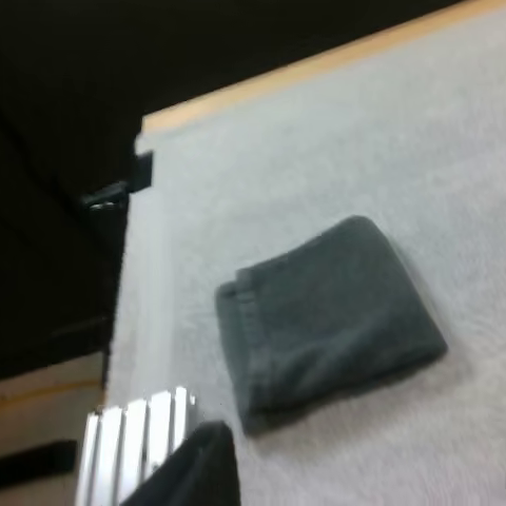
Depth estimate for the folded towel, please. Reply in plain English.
Looks like 438 millimeters.
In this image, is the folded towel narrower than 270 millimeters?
yes
